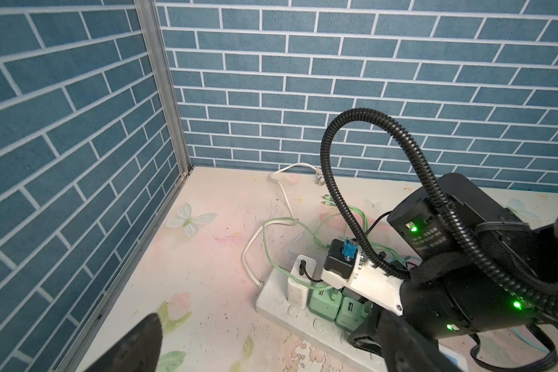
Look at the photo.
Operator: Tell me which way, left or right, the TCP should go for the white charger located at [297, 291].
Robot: Looks like right.
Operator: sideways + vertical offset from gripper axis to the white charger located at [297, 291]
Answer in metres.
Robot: It's 0.048 m to the right and 0.186 m down.
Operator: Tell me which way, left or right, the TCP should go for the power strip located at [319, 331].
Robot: Looks like right.
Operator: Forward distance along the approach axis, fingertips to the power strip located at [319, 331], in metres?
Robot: Still 0.153 m.
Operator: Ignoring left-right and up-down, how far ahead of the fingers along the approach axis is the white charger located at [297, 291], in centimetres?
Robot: It's 17.6 cm.
